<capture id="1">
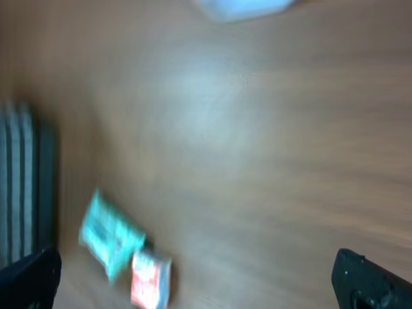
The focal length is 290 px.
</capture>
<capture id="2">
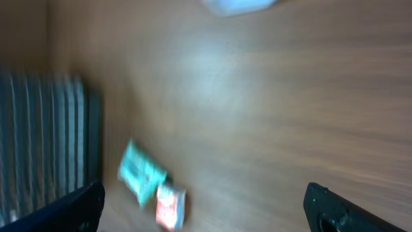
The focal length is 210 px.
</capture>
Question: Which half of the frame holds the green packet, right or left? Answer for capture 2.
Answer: Left.

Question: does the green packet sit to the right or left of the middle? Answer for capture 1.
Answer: Left.

